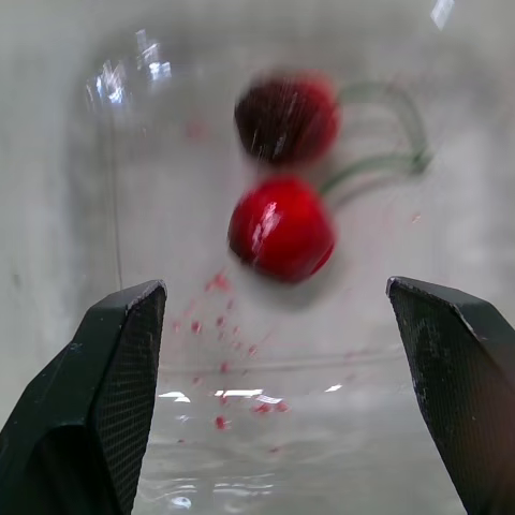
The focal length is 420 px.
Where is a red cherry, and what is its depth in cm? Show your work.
Location: (281, 235)
Opposite edges: (245, 194), (319, 267)
Size in pixels = sqrt((319 - 245)**2 + (267 - 194)**2) = 104 px
True size ~ 3.4 cm
Distance from the camera = focal length * true size / size in pixels = 420 * 3.4 / 104 = 13.7 cm
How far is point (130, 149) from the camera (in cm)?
14.4
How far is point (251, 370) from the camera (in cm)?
14.9
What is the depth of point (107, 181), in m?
0.144
